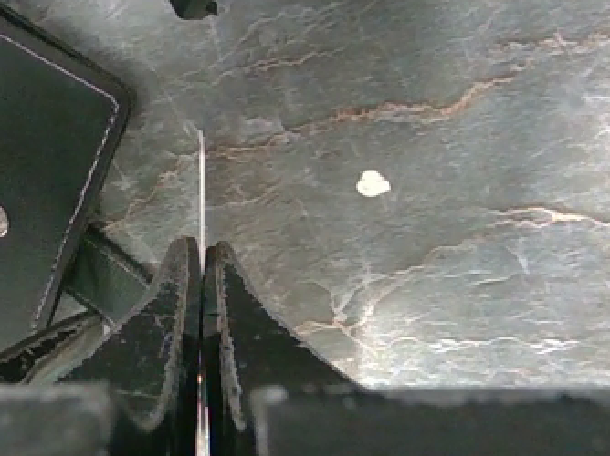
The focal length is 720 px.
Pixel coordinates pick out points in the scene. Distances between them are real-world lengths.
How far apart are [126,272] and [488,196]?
0.095 m

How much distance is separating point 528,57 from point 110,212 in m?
0.111

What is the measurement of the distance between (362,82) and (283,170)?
0.028 metres

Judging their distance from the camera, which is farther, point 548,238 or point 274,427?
point 548,238

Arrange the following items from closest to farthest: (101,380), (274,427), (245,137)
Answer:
(274,427)
(101,380)
(245,137)

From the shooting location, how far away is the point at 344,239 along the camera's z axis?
0.172 m

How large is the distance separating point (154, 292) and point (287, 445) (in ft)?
0.274

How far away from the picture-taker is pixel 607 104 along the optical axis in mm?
147

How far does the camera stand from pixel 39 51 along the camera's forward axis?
169 mm

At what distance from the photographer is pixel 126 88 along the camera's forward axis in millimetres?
174

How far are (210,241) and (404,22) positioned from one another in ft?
0.236

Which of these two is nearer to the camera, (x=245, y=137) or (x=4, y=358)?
(x=4, y=358)

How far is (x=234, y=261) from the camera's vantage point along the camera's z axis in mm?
135

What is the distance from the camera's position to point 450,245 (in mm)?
165

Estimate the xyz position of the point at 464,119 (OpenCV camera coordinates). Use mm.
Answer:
(34, -23, 156)

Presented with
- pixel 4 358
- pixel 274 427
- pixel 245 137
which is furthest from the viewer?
pixel 245 137

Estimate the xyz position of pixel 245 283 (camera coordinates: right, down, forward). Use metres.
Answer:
(-0.010, 0.009, 0.122)

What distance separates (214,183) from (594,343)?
92 mm

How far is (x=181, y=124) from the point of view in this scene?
0.580 feet

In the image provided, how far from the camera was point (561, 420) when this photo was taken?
1.41 inches

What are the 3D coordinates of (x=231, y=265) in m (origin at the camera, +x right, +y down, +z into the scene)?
(-0.014, 0.007, 0.130)

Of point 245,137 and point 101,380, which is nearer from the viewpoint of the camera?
point 101,380

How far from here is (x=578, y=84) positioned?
14.8 cm
